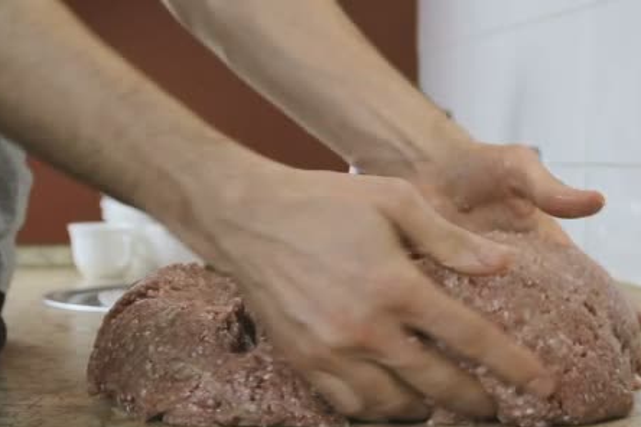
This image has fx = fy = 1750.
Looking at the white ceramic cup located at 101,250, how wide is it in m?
0.08

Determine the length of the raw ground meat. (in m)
0.31

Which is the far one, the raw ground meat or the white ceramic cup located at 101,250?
white ceramic cup

